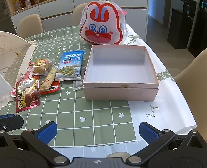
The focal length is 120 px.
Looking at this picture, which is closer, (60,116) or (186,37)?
(60,116)

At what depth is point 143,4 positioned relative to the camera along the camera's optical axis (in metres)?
1.239

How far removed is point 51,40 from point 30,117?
51.4 cm

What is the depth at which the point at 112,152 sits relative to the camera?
0.256m

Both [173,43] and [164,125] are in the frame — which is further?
[173,43]

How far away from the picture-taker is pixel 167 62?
1.743 metres

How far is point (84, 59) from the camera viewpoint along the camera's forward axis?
50.6 cm

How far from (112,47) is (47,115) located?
1.041 feet

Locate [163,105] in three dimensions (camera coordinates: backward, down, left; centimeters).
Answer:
(-33.5, 5.8, -17.5)

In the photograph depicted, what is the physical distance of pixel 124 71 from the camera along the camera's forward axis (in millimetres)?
442

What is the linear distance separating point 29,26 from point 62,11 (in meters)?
0.429

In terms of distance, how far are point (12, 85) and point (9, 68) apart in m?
0.165

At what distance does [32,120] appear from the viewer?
31.9cm

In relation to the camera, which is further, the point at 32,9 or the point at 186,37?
the point at 186,37

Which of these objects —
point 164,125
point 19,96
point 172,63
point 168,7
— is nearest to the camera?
point 164,125

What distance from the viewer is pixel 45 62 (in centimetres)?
45.5

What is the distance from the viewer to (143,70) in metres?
0.445

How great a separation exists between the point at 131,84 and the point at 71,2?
52.77 inches

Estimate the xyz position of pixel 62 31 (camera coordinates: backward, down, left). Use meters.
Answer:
(-0.706, -0.326, 0.244)

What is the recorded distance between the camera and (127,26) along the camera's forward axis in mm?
720

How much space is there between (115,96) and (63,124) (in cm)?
15.9

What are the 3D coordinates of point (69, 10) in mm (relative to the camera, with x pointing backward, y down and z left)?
(-1246, -862, 383)

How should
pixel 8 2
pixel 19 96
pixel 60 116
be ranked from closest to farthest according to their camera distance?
pixel 60 116 < pixel 19 96 < pixel 8 2
